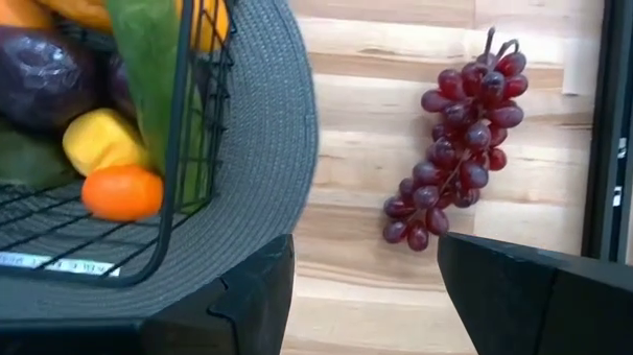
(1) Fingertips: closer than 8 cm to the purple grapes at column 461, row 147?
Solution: nope
